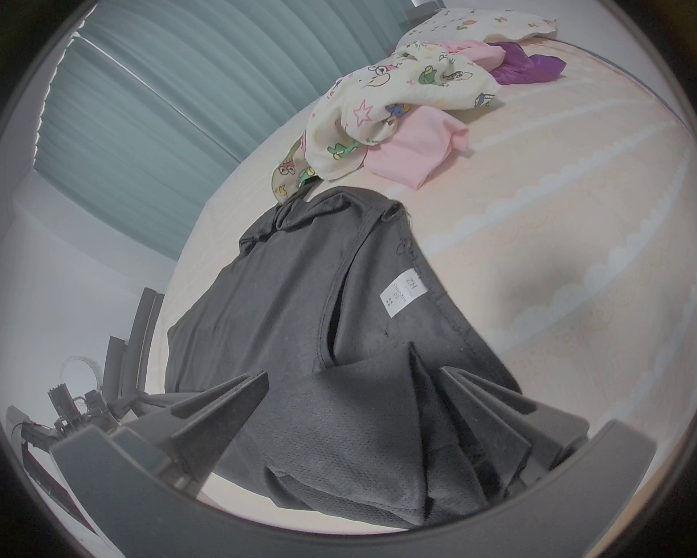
From where the picture was taken, pixel x=479, y=150 is about 0.137 m away.
Pixel x=505, y=243 lies at roughly 0.102 m from the camera.
The distance separating pixel x=505, y=243 and pixel x=233, y=184 is roughly 0.942 m.
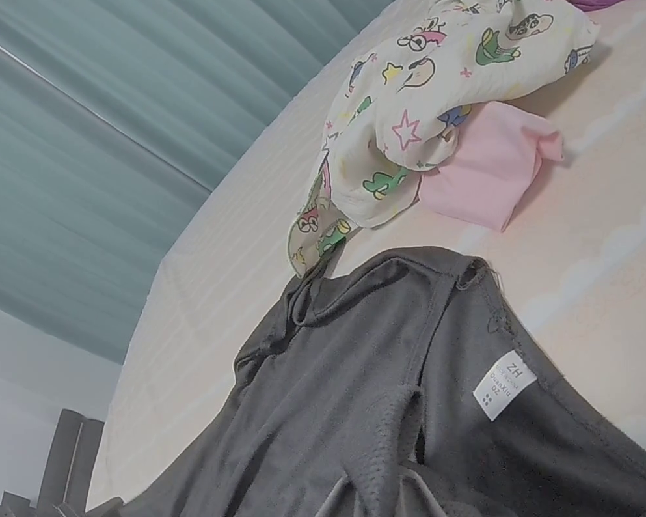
From where the picture was taken, pixel x=69, y=280 is about 1.903 m away.
Pixel x=597, y=405 lies at roughly 0.106 m from the camera.
The distance separating pixel x=166, y=149 and pixel x=277, y=404 is roughly 1.586 m.
